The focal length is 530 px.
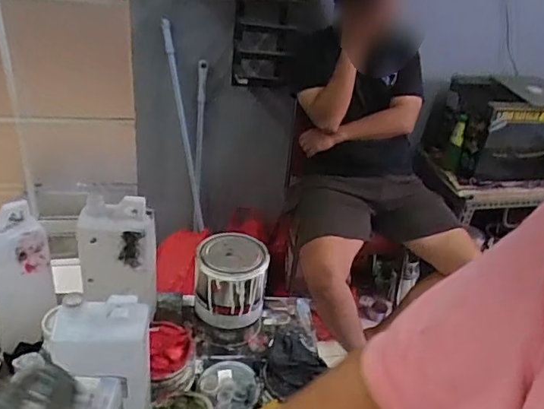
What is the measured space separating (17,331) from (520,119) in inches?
77.51

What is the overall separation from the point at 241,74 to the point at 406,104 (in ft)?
2.13

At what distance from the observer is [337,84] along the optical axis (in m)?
1.70

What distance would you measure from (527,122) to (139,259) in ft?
6.21

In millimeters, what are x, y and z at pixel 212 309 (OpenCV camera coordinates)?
(-90, 158, 802)

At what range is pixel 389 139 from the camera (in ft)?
6.28

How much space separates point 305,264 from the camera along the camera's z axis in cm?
165.1

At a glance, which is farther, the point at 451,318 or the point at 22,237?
the point at 22,237

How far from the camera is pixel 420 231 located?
1.89 metres

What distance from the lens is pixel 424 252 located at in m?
1.82

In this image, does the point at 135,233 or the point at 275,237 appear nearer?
the point at 135,233

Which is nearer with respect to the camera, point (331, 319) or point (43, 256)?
point (43, 256)

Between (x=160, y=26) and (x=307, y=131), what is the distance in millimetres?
641

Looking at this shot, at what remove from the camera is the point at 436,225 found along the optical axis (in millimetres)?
1957

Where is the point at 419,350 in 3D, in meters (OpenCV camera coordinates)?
(0.094, 0.093, 0.331)

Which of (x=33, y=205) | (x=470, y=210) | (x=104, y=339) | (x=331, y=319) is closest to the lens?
(x=104, y=339)

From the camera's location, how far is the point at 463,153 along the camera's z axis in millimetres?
2115

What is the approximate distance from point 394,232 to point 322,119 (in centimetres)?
47.3

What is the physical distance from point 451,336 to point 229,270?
485 mm

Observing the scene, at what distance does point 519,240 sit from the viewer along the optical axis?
1.016 feet

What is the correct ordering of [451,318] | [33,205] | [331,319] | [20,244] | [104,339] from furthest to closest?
[33,205]
[331,319]
[20,244]
[104,339]
[451,318]

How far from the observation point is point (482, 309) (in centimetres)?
30.1

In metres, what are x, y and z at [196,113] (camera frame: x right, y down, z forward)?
(-0.309, -0.375, 2.199)
